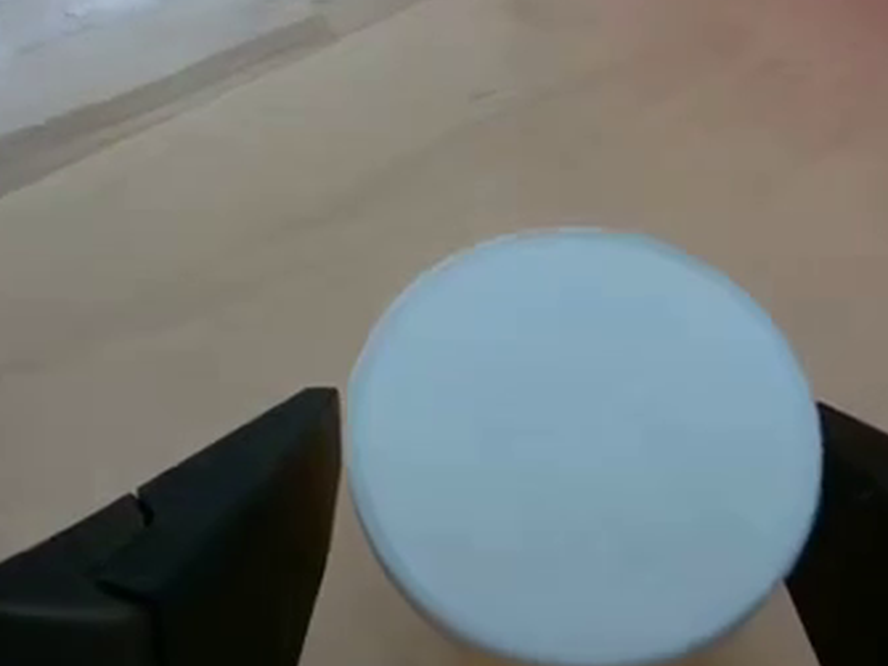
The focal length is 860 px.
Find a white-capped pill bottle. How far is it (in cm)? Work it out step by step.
Position in the image: (584, 444)
Endpoints: (419, 610), (739, 290)
Size in pixels = sqrt((739 - 419)^2 + (610 - 290)^2) = 453 px
Actual size ≈ 4.9 cm
Depth = focal length * actual size / size in pixels = 860 * 4.9 / 453 = 9.3 cm
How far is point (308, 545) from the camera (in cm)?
9.2
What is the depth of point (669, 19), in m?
0.228
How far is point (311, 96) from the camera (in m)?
0.214
